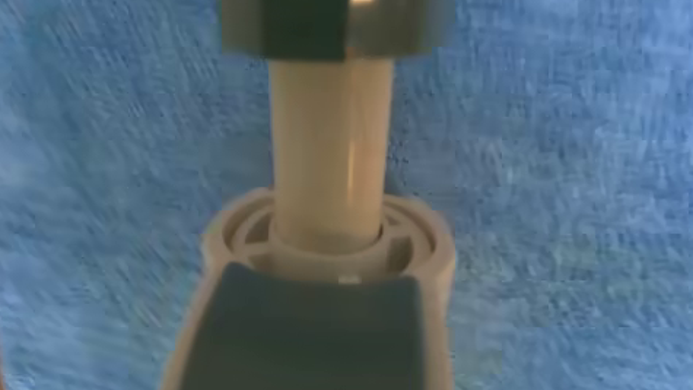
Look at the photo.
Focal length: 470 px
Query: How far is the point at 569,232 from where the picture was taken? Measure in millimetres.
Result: Approx. 129 millimeters.
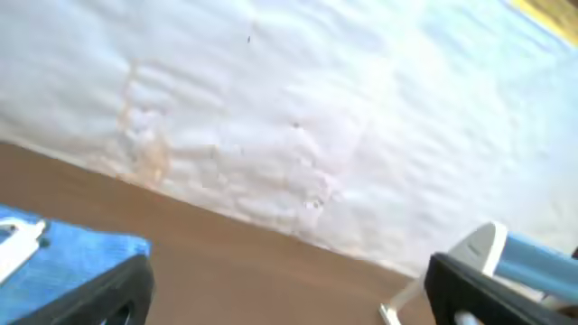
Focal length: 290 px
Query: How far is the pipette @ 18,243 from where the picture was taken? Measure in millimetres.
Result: Approx. 359 millimeters.
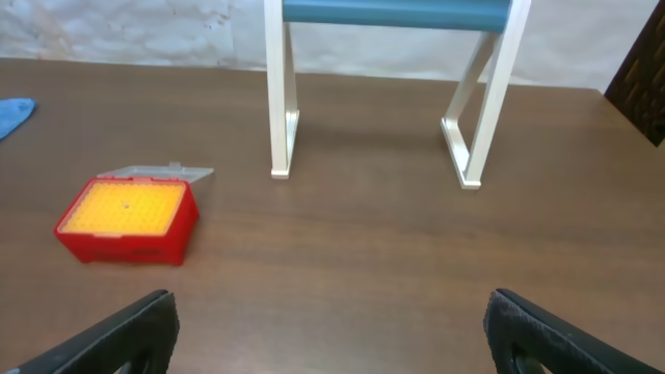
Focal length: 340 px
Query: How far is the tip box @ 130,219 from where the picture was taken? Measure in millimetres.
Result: Approx. 372 millimeters.
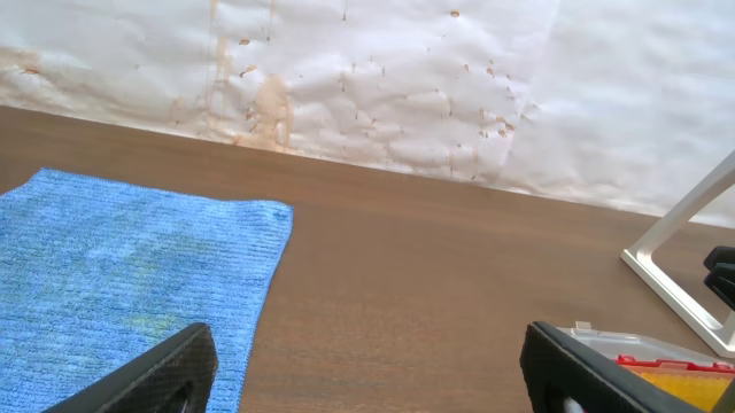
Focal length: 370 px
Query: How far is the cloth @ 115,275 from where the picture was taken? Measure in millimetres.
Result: Approx. 308 millimeters.
